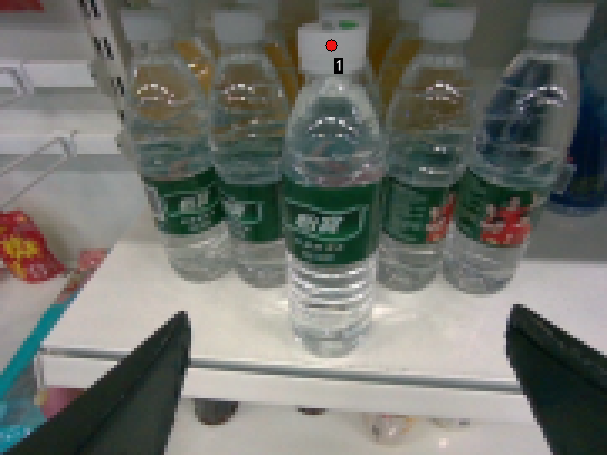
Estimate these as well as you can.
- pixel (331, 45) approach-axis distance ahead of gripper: 0.11 meters
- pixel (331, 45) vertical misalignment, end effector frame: 0.06 meters up
